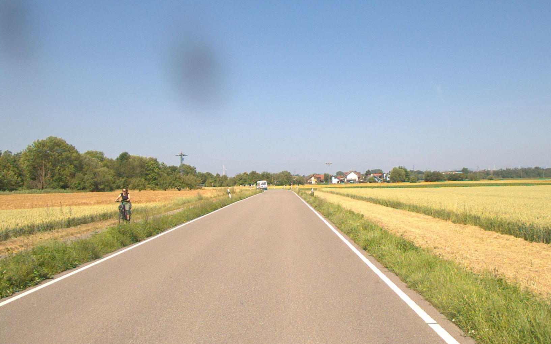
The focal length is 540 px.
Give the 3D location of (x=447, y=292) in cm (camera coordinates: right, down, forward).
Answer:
(220, 146, 683)

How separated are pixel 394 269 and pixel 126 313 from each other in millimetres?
4822

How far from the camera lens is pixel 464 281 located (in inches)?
266

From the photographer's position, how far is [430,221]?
25.9 m

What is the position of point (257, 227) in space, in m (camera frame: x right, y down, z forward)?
(-0.61, 1.78, 18.32)

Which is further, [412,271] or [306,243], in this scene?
[306,243]

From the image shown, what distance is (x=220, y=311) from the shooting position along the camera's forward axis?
644cm

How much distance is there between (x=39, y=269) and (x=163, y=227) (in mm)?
9671

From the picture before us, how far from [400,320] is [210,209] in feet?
83.4

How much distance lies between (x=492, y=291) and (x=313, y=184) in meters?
43.5

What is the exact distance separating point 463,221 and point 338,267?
1606 cm

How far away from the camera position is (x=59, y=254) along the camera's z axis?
34.5 ft

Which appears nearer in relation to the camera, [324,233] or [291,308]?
[291,308]

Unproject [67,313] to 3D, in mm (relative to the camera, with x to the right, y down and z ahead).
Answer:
(-2544, 1654, 6731)

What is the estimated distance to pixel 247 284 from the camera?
8.08m

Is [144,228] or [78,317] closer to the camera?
[78,317]

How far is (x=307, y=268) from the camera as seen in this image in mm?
9655

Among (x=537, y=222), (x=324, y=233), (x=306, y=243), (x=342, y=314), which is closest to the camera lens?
(x=342, y=314)

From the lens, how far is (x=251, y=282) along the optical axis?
825 centimetres

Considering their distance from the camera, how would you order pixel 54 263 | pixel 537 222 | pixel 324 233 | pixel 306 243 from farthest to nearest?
1. pixel 537 222
2. pixel 324 233
3. pixel 306 243
4. pixel 54 263

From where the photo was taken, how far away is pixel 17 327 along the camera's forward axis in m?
6.23

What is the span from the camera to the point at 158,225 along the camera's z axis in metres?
18.1

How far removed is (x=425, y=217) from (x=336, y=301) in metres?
23.1
